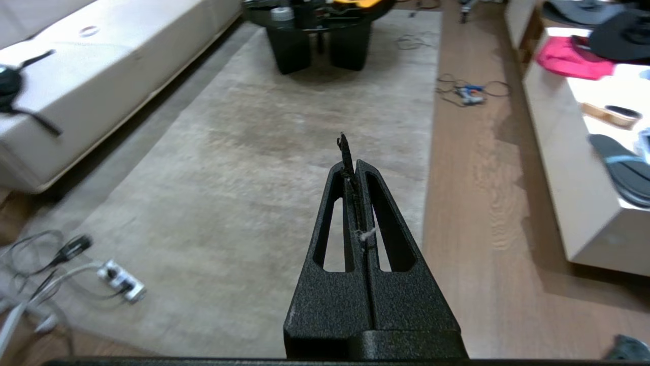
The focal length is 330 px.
1. How far from the camera would you say the surface at (424, 173) is (cm)?
151
2. closer one? the surface at (330, 106) / the surface at (484, 35)
surface at (330, 106)
3. How far does the camera sit from the surface at (569, 111) (cm)?
121
4. Distance of the surface at (219, 166) from the lens (cm)?
160
5. From this vantage point, how far off is the surface at (451, 141) (cm)?
165
6. So how far away from us is the surface at (142, 93) in this picture (cm)?
176
7. What's the as-the-crow-flies distance from the surface at (219, 166) to the surface at (484, 35) (cm)?
215
